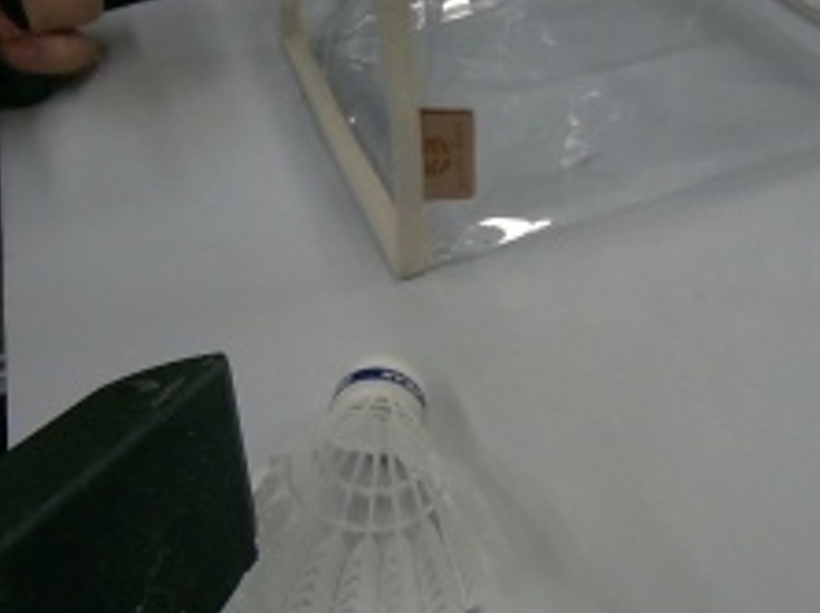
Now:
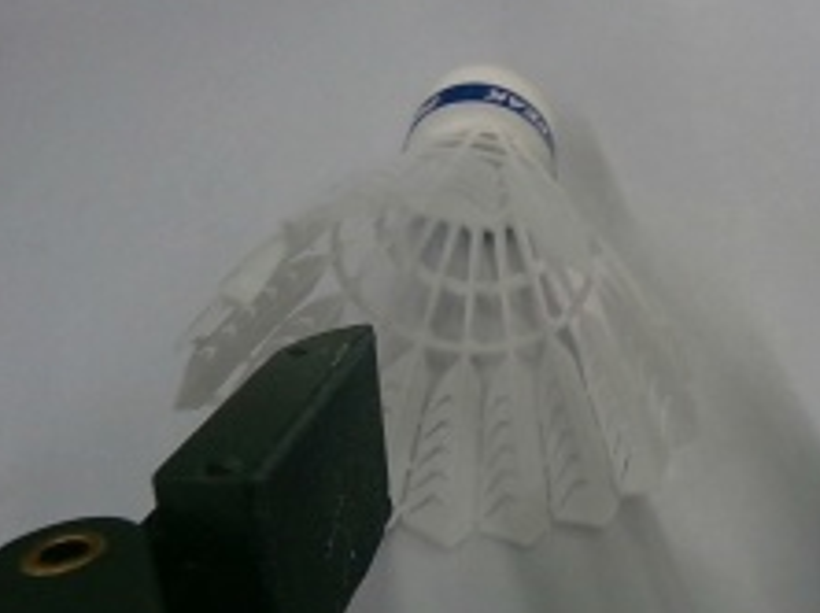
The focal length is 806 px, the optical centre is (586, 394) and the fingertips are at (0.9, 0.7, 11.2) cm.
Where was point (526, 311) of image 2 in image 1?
[408, 503]
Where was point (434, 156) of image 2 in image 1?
[348, 415]
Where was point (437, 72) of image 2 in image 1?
[351, 357]
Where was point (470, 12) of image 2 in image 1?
[374, 316]
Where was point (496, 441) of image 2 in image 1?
[389, 586]
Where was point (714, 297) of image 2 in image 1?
[527, 487]
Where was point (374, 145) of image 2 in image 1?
[308, 404]
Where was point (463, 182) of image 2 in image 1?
[367, 425]
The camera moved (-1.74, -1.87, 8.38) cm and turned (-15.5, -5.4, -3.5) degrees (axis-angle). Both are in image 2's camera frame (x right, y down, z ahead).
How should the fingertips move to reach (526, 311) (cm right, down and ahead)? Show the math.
Match in image 1: (408, 503)
Lens distortion: small
With the camera's turn undone = (408, 503) rotated by (15.5, 5.4, 3.5) degrees = (487, 275)
Disparity in x = 487 - 526 = -39 px
Pixels from centre = 487 - 586 = -99 px
Depth = (focal length · move right - pixels from centre · move ahead) / disparity = (806 · (-1.74) - (-99) · 8.38) / (-39) = (-1402.44 - (-829.62)) / (-39) = -572.82 / (-39) = 14.7 cm
Right of the camera = (x - centre x) · depth / focal length = (526 - 586) · 14.7 / 806 = -1.1 cm
Down from the camera = (y - centre y) · depth / focal length = (311 - 394) · 14.7 / 806 = -1.5 cm
From the fingertips = (right, down, depth) - fingertips = (-1.1, -1.5, 14.7) - (0.9, 0.7, 11.2) = (-2.0, -2.2, 3.5) cm
Between the fingers? no
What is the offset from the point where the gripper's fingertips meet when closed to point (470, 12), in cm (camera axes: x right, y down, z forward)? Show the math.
Match in image 1: (374, 316)
Lens distortion: small
With the camera's turn undone = (374, 316) rotated by (15.5, 5.4, 3.5) degrees = (455, 77)
Disparity in y = 77 - 12 = 65 px
Pixels from centre = 77 - 394 = -317 px
Depth = (focal length · move down - pixels from centre · move ahead) / disparity = (806 · (-1.87) - (-317) · 8.38) / 65 = (-1507.22 - (-2656.46)) / 65 = 1149.24 / 65 = 17.7 cm
Right of the camera = (x - centre x) · depth / focal length = (470 - 586) · 17.7 / 806 = -2.5 cm
Down from the camera = (y - centre y) · depth / focal length = (12 - 394) · 17.7 / 806 = -8.4 cm
From the fingertips = (right, down, depth) - fingertips = (-2.5, -8.4, 17.7) - (0.9, 0.7, 11.2) = (-3.4, -9.1, 6.5) cm
Between the fingers? no
